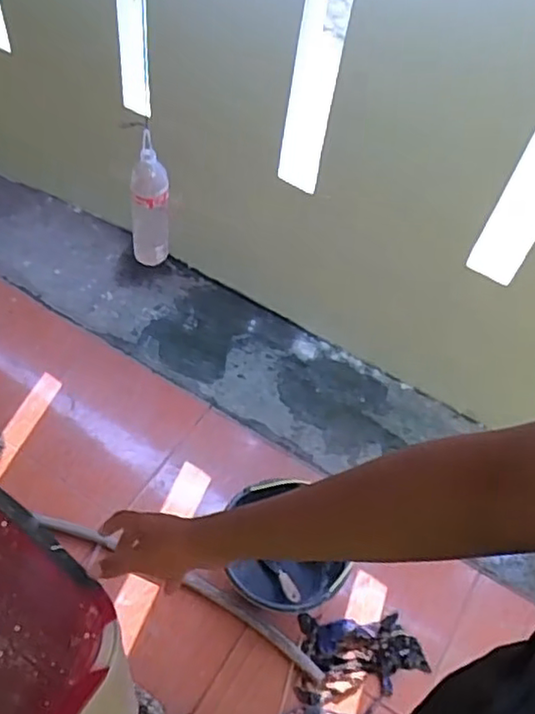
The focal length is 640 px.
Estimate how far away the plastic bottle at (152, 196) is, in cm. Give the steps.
Edges: (147, 128), (147, 267)
True size: about 30.7 cm
Apparent size = 267 - 128 = 139 px
Distance from the camera = focal length * true size / apparent size = 640 * 30.7 / 139 = 141.4 cm
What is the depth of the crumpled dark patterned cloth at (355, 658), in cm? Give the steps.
Edges: (303, 653), (424, 653)
True size: about 26.1 cm
Apparent size = 424 - 303 = 121 px
Distance from the camera = focal length * true size / apparent size = 640 * 26.1 / 121 = 138.0 cm
